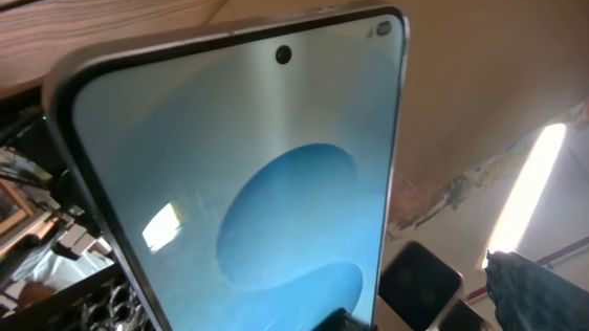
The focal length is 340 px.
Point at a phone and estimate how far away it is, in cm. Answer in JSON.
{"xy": [224, 122], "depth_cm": 6.2}
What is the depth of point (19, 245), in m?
1.382
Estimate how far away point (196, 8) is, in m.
0.681
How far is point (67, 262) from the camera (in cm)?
154.8
